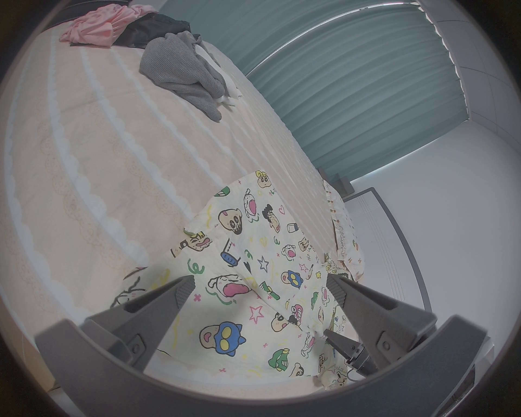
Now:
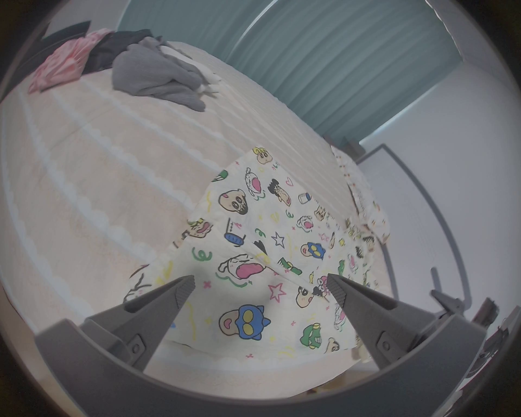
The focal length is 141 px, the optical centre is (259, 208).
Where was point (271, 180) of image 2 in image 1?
[266, 204]
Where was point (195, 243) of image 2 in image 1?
[191, 255]
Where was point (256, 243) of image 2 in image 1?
[244, 264]
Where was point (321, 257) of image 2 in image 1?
[298, 286]
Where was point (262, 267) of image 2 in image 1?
[248, 289]
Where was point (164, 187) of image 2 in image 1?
[168, 190]
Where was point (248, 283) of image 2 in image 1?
[233, 301]
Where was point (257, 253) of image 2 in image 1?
[247, 276]
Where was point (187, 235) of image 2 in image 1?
[185, 246]
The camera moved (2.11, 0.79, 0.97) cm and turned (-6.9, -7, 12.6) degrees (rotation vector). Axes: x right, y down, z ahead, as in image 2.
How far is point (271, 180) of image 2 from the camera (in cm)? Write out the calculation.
Match in image 1: (266, 204)
Lens distortion: small
Corrected for the turn = (266, 204) rotated by (6.9, 7, -12.6) degrees = (281, 183)
Shift in x = 281 - 271 = 10 px
Pixels from centre = 281 - 259 = 22 px
Depth = (focal length × move right - pixels from centre × move ahead) / shift = (141 × 2.11 - 22 × 0.97) / 10 = (297.51 - 21.34) / 10 = 276.17 / 10 = 27.6 cm
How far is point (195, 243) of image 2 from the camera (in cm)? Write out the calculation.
Match in image 1: (191, 255)
Lens distortion: too large to triangulate
Estimated depth ≈ 13.6 cm
